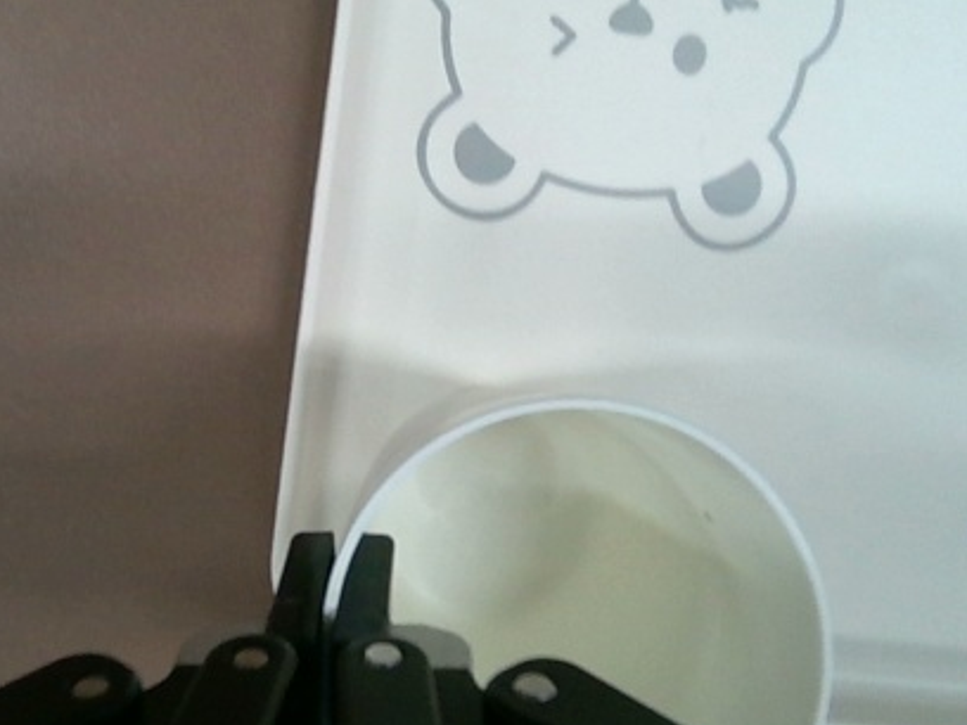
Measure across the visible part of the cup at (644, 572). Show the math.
Real span: about 7.8 cm
Edge pixels: (376, 481), (827, 635)
Span in the image = sqrt((827 - 376)^2 + (635 - 481)^2) = 477 px
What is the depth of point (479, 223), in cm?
22.3
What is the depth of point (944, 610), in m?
0.239
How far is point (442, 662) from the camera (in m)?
0.125
